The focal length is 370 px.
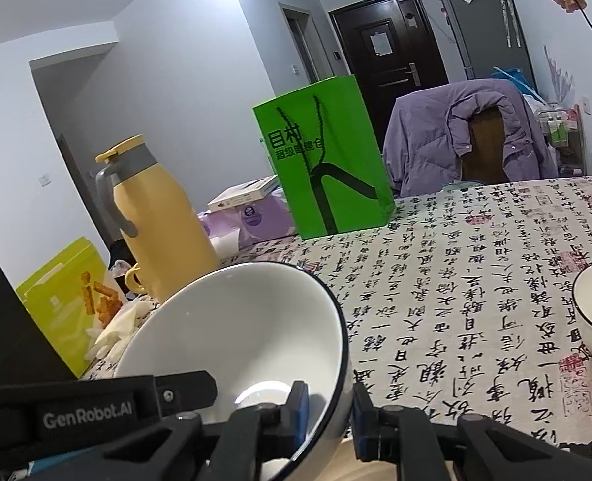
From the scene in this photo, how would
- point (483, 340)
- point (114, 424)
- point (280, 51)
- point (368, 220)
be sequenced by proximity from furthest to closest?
1. point (280, 51)
2. point (368, 220)
3. point (483, 340)
4. point (114, 424)

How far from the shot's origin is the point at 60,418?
76 mm

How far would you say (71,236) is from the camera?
2536mm

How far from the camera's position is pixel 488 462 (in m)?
0.055

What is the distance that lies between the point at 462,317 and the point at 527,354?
9.0cm

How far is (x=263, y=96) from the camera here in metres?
2.875

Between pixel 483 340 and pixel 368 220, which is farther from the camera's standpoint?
pixel 368 220

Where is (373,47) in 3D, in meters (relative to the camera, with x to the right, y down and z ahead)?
(0.957, -2.651, 4.377)

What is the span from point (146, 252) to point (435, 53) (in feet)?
15.555

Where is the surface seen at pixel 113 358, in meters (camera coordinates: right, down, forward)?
(-0.323, 0.191, 0.558)

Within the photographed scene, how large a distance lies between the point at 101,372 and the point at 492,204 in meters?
0.748

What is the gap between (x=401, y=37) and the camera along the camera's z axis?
416.9 cm

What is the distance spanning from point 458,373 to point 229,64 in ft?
10.214

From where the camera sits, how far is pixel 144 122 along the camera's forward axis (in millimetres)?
3402

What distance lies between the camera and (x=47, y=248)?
7.633 feet

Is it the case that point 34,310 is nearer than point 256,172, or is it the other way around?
point 34,310

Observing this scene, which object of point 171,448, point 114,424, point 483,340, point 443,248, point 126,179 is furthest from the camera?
point 126,179

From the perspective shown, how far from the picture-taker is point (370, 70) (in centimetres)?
454.3

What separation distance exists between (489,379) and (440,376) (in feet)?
0.151

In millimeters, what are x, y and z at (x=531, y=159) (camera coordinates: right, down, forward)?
(768, -308, 1024)

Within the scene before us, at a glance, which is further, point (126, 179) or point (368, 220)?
point (368, 220)

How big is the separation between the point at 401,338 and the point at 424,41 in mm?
4869

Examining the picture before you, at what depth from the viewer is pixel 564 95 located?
1665 millimetres
